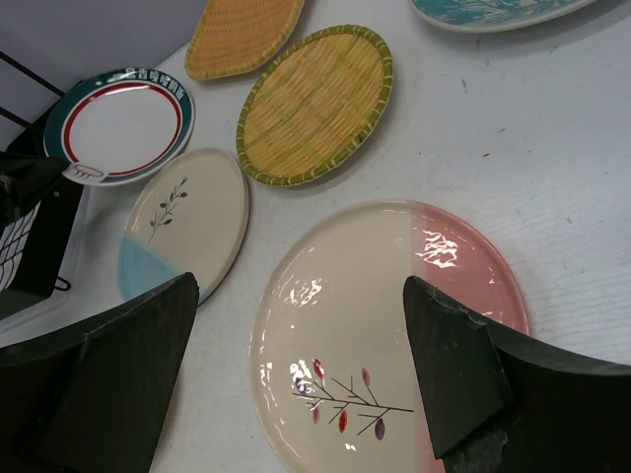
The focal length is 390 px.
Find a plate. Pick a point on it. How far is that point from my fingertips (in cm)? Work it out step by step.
Where the fingertips would meet: at (299, 285), depth ≈ 14.9 cm
Plate: at (123, 122), depth ≈ 54.3 cm
Forward = object depth − fingertip depth = 54.3 − 14.9 = 39.4 cm
Right of the fingertips ≈ -26.6 cm
Down from the fingertips ≈ -18.6 cm
Distance = √(forward² + right² + down²) = √(39.4² + (-26.6)² + (-18.6)²) = 51.0 cm
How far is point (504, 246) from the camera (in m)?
0.25
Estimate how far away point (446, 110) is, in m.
0.31
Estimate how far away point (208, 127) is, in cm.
49.3
